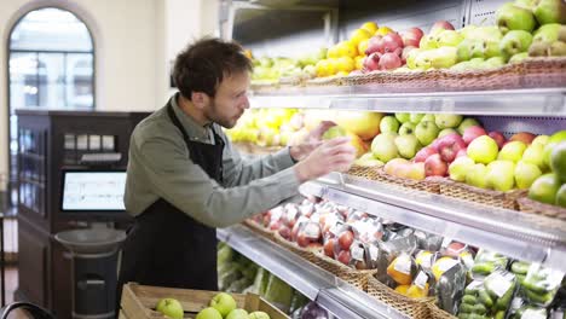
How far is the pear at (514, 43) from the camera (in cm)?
175.7
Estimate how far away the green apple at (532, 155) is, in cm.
177.9
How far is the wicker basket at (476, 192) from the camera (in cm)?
176.5
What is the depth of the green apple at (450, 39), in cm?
211.3
